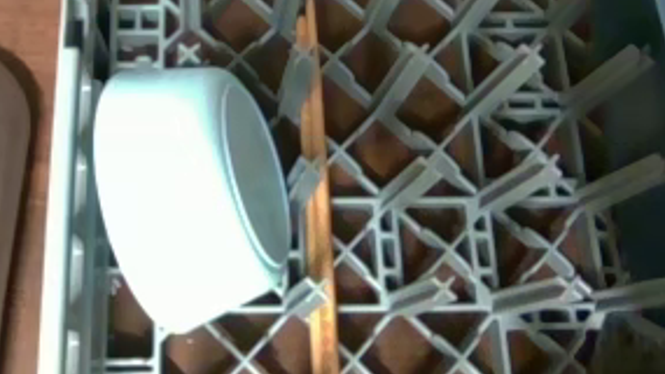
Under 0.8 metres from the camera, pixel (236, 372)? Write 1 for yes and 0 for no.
1
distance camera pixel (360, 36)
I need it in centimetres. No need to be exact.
44 centimetres
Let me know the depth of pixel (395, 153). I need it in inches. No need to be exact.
17 inches
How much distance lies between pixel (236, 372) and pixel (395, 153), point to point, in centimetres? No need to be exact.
15 centimetres
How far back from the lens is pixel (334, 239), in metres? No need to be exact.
0.40 metres
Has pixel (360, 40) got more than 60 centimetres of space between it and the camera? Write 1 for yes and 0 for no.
0
